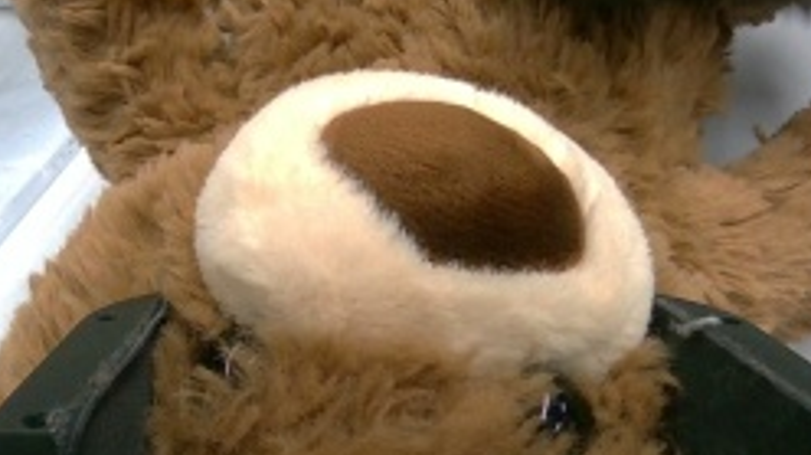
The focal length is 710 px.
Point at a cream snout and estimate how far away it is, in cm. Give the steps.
Location: (345, 276)
Opposite edges: (211, 179), (649, 259)
Size in pixels = √((649 − 211)² + (259 − 179)²) = 445 px
Physical size ≈ 5.8 cm
Distance from the camera = focal length × physical size / size in pixels = 710 × 5.8 / 445 = 9.3 cm
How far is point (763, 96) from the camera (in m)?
0.264
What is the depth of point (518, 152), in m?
0.090
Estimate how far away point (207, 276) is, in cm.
9.2
